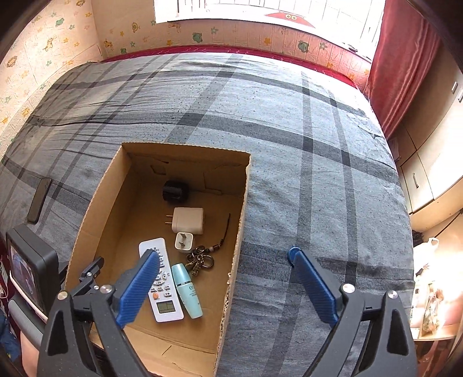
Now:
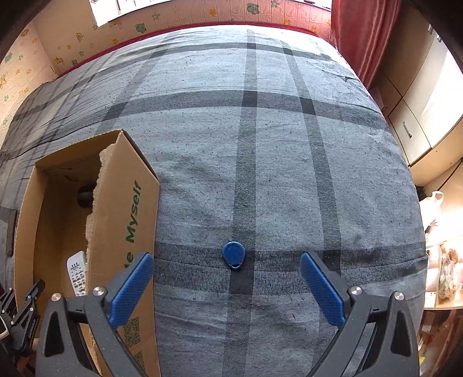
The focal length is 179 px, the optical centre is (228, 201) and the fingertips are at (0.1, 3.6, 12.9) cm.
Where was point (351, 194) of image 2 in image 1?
[366, 228]
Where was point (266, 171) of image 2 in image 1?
[318, 203]
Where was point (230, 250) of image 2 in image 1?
[294, 253]
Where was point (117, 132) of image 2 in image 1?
[246, 154]
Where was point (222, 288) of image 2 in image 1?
[285, 278]
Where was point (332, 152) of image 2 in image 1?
[358, 197]
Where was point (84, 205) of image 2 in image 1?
[167, 198]
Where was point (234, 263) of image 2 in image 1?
[294, 262]
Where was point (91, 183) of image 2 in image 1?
[181, 181]
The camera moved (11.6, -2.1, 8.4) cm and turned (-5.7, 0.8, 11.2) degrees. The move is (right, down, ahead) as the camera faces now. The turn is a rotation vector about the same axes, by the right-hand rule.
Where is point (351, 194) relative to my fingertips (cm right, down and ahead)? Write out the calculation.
Same point in image 1: (366, 228)
Lens distortion: too large to triangulate
Depth ≈ 22.0 cm
Right of the camera ≈ 18.3 cm
Down from the camera ≈ -1.0 cm
From the fingertips = (right, down, depth) - fingertips = (18.3, -1.0, 22.0) - (0.1, 3.6, 12.9) = (18.2, -4.6, 9.1) cm
Between the fingers? no
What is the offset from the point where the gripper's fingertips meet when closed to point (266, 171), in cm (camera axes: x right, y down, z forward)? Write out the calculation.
Same point in image 1: (318, 203)
Lens distortion: too large to triangulate
Depth ≈ 23.9 cm
Right of the camera ≈ 5.2 cm
Down from the camera ≈ -4.1 cm
From the fingertips = (right, down, depth) - fingertips = (5.2, -4.1, 23.9) - (0.1, 3.6, 12.9) = (5.1, -7.7, 11.0) cm
Between the fingers? no
